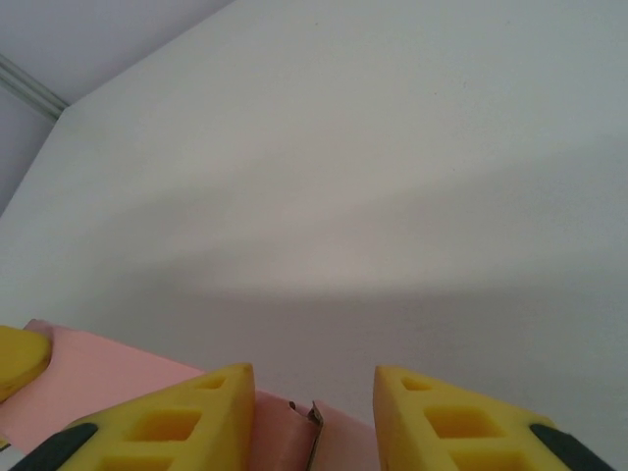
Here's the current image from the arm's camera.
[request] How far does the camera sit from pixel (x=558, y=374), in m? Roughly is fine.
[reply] 0.15 meters
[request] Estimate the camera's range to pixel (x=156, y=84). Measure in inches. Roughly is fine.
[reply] 21 inches
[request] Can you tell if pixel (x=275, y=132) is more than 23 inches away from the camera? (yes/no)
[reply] no
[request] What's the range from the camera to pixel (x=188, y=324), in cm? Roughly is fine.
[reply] 27 centimeters
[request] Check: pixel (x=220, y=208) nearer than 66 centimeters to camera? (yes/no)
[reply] yes
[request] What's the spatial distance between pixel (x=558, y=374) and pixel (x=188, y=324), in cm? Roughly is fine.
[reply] 22 centimeters
